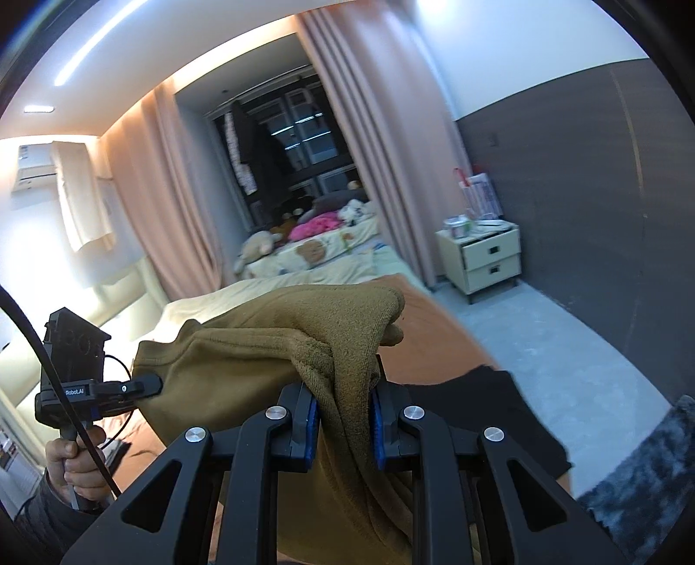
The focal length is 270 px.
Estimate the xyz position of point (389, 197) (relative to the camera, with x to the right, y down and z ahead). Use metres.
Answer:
(0.289, -0.677, 1.823)

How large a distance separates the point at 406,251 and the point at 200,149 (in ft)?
6.302

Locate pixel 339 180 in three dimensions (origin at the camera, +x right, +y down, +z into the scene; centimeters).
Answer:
(-8.4, -120.4, 274.3)

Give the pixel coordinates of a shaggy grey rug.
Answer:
[643,478]

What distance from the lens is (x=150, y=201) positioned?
1.726 meters

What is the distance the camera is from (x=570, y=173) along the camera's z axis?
0.899 meters

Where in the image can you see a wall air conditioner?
(35, 167)

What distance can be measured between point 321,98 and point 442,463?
3.150 metres

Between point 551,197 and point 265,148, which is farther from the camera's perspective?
point 265,148

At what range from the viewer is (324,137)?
101.96 inches

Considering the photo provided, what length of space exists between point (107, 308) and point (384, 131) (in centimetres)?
226.0

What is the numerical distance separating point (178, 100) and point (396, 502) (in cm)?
270.5

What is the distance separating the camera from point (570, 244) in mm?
1087

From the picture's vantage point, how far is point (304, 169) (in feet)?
8.793

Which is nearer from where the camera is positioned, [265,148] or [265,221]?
[265,148]

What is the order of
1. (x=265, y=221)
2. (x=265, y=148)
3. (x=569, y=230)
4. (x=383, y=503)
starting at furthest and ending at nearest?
(x=265, y=221) > (x=265, y=148) > (x=569, y=230) > (x=383, y=503)

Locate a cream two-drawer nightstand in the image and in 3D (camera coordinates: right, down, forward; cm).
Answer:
(487, 257), at (86.8, -24.3, 158.2)

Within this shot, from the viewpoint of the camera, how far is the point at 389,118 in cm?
161.5

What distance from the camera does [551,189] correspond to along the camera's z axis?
108.0 centimetres

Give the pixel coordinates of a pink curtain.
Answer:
(378, 144)

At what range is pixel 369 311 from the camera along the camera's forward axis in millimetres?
121
